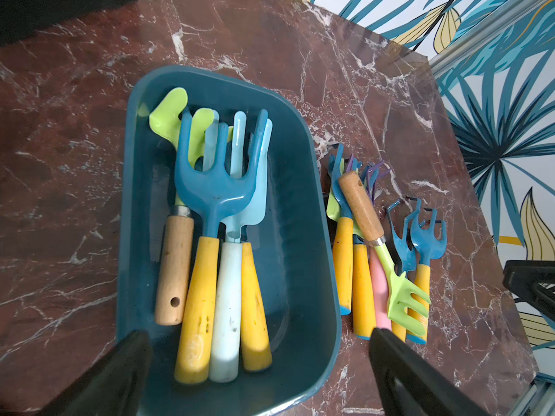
Operator: Quick one: lateral offset from the jaws to the yellow rake handle? A rough figure will do. Reply in plain English.
Robot: 2 inches to the left to line up with the yellow rake handle.
Operator: The storage box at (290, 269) closer than 4 inches to the fingertips? Yes or no?
Robot: No
